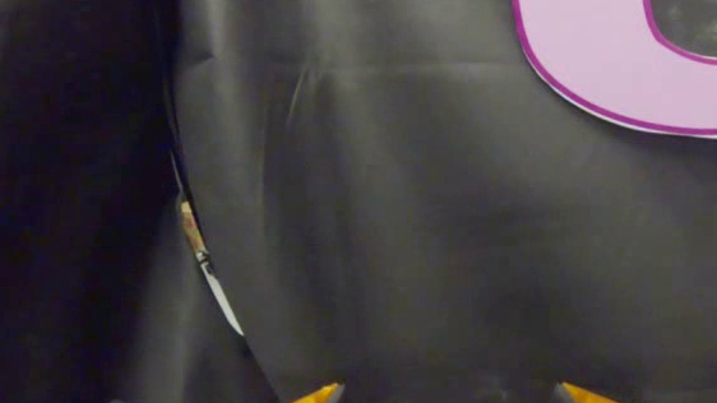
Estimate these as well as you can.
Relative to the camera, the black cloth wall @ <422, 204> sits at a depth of 13.2 in.
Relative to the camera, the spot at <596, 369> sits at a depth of 12.6 in.
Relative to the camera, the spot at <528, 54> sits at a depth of 10.6 in.
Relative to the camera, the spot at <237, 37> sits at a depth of 11.1 in.
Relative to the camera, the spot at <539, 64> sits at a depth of 10.6 in.
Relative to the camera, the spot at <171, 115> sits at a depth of 12.4 in.
